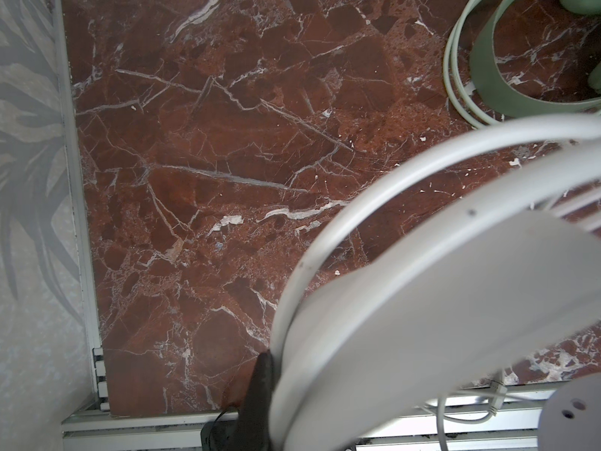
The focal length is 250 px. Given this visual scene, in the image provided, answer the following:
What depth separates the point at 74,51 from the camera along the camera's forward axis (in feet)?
1.18

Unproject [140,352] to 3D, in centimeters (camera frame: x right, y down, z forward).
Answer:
(-23.1, 17.0, 34.6)

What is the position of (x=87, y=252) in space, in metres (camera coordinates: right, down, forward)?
(-0.328, 0.039, 0.363)

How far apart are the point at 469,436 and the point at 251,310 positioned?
11.77 inches

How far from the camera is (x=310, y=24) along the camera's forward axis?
34.0 centimetres

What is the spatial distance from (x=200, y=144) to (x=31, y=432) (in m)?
0.43

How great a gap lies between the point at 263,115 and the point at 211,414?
389 mm

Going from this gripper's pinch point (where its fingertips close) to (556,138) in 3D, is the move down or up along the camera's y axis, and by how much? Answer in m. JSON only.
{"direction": "up", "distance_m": 0.070}

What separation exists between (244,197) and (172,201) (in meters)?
0.11

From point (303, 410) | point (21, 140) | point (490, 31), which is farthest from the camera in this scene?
point (21, 140)

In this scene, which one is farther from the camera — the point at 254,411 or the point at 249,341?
the point at 249,341

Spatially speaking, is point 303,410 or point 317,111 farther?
point 317,111

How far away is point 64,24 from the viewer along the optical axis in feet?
1.19

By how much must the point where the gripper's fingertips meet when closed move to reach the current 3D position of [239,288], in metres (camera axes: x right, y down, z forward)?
(-0.076, 0.030, 0.245)

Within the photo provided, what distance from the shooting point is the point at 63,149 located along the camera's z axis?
1.330 feet

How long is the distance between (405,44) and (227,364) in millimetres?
456

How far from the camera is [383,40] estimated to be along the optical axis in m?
0.33

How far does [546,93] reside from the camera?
0.32m

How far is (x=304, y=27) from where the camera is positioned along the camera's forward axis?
341mm

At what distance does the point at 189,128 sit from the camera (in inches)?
13.67

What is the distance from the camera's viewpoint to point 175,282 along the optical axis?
344mm

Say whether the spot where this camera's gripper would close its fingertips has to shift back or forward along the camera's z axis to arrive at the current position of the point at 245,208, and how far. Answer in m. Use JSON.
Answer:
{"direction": "forward", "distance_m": 0.247}

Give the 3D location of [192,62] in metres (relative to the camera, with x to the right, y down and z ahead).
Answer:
(-0.156, -0.218, 0.349)

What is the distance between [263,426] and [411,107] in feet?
1.17

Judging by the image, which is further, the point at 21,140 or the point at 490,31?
the point at 21,140

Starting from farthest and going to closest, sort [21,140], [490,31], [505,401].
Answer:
[21,140]
[505,401]
[490,31]

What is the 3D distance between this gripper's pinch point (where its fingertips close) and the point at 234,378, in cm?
29.4
